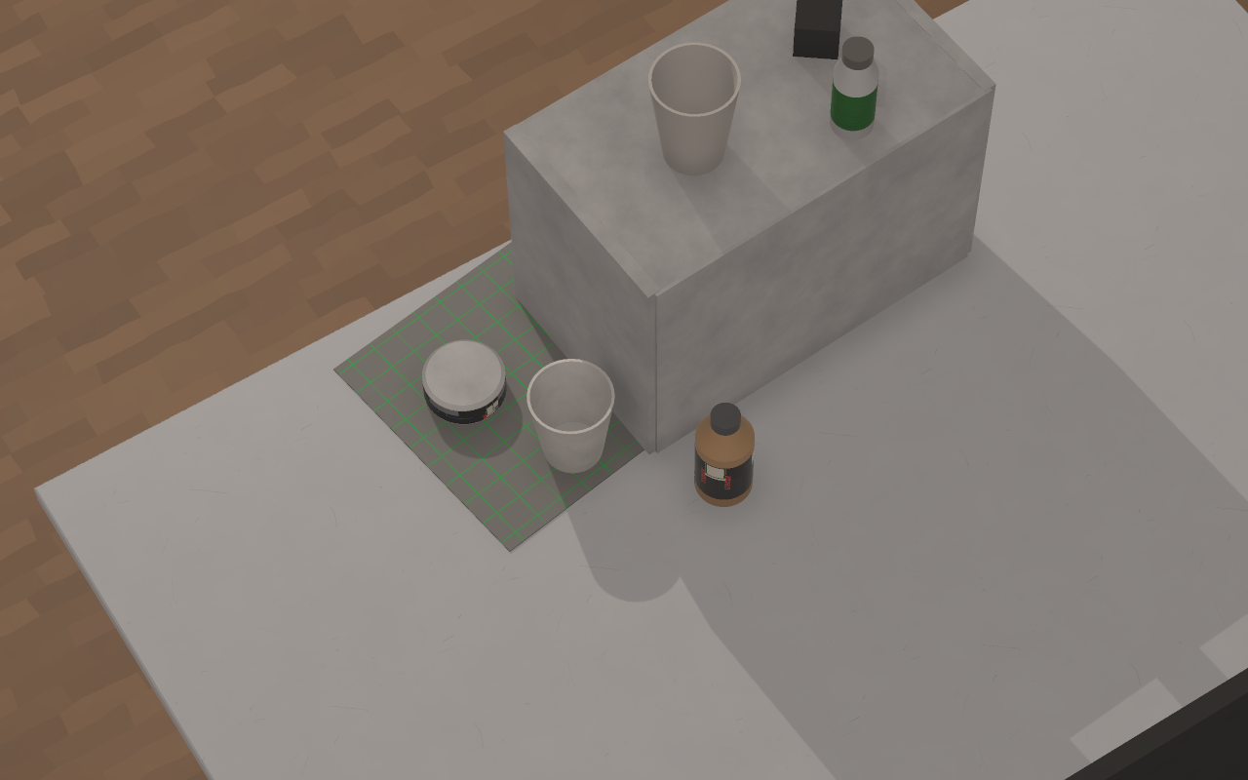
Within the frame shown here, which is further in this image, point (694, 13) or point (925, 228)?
point (694, 13)

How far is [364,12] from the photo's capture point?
15.084 ft

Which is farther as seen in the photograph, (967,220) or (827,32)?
(967,220)

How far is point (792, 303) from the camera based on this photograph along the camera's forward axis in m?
3.101

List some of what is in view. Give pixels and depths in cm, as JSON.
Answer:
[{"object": "bottle", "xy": [854, 90], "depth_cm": 293.4}, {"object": "cup", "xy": [694, 104], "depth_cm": 298.6}]

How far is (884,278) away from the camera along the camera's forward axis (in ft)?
10.472

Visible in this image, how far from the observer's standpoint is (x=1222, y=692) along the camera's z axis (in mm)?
2885

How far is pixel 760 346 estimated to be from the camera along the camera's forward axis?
312.8 cm

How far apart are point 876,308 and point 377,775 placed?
0.717m

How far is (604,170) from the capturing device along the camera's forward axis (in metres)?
2.987

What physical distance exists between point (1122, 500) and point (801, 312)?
0.373 metres

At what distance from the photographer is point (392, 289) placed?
4.343 metres

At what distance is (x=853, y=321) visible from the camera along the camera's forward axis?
10.567 ft

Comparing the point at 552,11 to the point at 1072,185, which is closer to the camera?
the point at 1072,185

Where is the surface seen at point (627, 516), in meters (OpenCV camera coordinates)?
(0.003, 0.126, 3.124)

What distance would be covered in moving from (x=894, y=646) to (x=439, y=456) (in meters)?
0.500

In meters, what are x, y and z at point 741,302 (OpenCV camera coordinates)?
(0.114, -0.085, 3.030)

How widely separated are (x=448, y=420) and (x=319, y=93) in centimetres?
144.8
